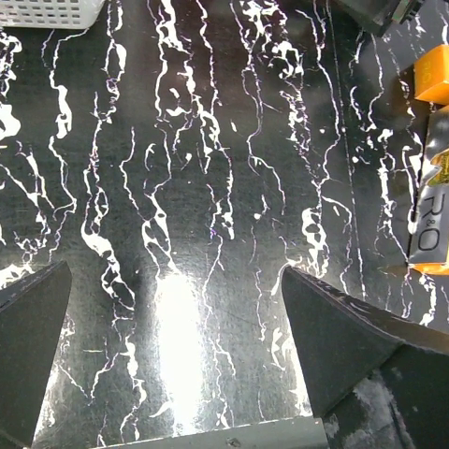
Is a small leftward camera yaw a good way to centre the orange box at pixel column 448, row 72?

no

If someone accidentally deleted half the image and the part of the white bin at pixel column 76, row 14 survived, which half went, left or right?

right

